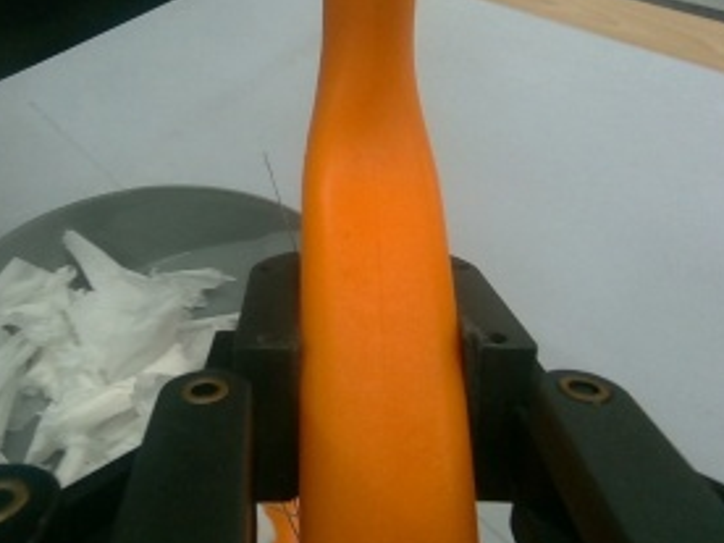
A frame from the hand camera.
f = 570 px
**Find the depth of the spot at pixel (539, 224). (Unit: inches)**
The depth is 11.0 in.

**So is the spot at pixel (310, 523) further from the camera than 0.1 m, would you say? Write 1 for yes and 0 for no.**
0

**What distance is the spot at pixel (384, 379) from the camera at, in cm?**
Around 8.0 cm.

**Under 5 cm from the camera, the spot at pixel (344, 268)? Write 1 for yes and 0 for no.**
0

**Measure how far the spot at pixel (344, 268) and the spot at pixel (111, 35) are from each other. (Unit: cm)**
roughly 42.8 cm

